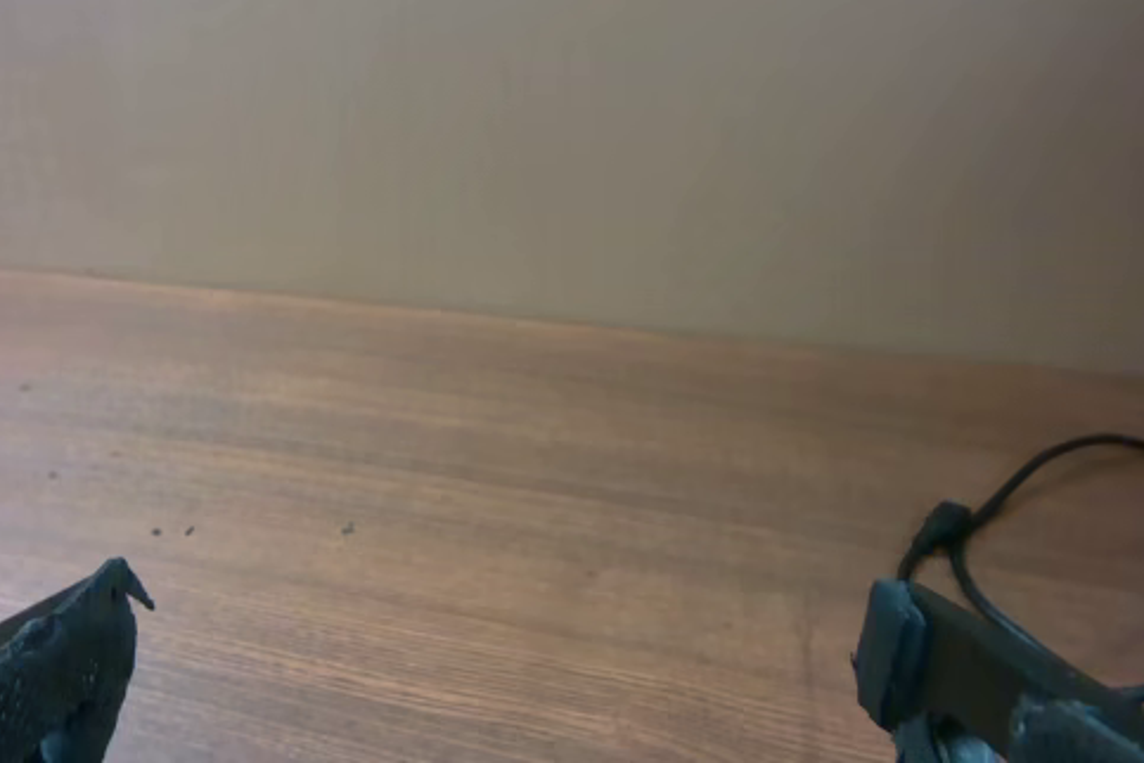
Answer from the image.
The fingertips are 191 mm off the table.
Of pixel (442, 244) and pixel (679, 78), pixel (679, 78) is higher.
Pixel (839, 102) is 185 mm above the table.
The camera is 262 mm above the table.
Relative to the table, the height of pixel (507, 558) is 0 mm.
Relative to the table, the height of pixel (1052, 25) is 240 mm.
